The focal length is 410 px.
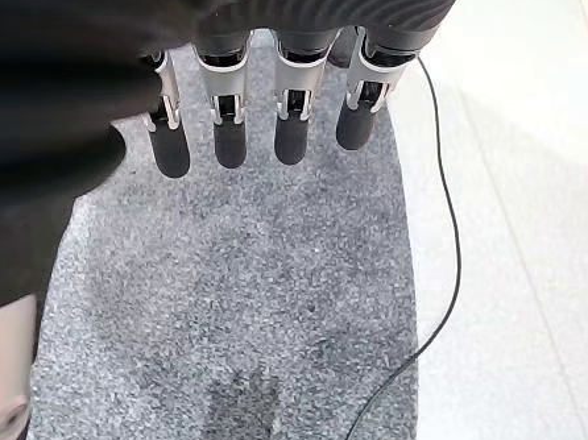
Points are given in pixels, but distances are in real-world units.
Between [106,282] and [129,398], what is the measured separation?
0.520 ft

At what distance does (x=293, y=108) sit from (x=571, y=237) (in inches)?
29.48

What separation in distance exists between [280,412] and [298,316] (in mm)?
129

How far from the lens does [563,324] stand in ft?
2.17

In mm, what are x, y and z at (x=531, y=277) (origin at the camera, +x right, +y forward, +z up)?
(373, 694, -93)

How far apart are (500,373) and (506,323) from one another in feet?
0.26

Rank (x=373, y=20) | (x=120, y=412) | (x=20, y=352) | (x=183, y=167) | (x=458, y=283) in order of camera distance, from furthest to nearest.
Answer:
1. (x=458, y=283)
2. (x=120, y=412)
3. (x=183, y=167)
4. (x=373, y=20)
5. (x=20, y=352)

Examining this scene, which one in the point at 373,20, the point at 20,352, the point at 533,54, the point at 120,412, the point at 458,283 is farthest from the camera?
the point at 533,54

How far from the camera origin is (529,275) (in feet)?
2.28

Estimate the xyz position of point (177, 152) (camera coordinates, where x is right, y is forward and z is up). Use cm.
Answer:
(-5.2, 18.3, 3.0)

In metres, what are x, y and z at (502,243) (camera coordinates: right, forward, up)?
(0.339, 0.719, -0.040)

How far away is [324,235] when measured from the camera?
656 millimetres

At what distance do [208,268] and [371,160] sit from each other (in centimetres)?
35.3

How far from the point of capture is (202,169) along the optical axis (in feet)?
2.21

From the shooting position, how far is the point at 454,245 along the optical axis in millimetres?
696

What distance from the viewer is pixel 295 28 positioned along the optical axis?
0.352 ft

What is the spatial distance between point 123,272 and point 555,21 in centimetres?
114.1

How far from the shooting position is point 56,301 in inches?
20.51

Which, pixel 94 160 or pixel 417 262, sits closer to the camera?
pixel 94 160

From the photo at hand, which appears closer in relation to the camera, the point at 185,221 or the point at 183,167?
the point at 183,167

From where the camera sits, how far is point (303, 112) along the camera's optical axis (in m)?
0.17

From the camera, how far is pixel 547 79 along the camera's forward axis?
0.96 m

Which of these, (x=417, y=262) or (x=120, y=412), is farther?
(x=417, y=262)
